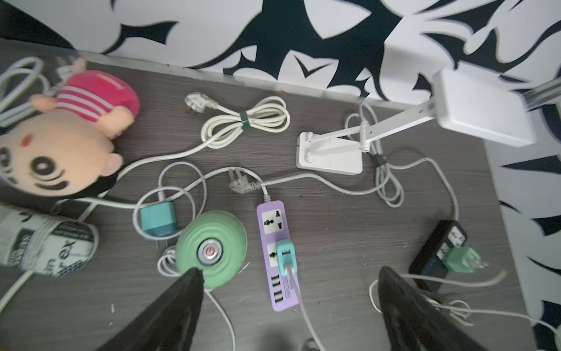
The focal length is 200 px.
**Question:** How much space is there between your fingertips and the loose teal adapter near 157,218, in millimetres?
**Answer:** Roughly 283 millimetres.

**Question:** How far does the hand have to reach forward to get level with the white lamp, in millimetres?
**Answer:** Around 276 millimetres to go.

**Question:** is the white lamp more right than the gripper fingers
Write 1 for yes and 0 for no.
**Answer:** 1

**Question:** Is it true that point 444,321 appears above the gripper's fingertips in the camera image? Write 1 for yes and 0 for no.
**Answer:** 0.

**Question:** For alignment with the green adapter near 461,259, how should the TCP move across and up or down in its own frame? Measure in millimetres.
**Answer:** The sideways and vertical offset from the gripper's axis to the green adapter near 461,259 is 331 millimetres to the right and 222 millimetres down.

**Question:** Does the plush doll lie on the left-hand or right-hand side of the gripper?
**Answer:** Left, judging by the image.

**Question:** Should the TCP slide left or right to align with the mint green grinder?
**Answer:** Left, as far as I can tell.

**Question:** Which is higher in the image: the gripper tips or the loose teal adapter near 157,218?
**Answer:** In the image, the loose teal adapter near 157,218 appears higher than the gripper tips.

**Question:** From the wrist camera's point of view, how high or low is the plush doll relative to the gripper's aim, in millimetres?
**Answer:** Moving 7 millimetres up aligns it.

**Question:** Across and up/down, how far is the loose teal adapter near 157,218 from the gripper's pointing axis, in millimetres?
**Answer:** It's 195 millimetres to the left and 110 millimetres down in the gripper's frame.

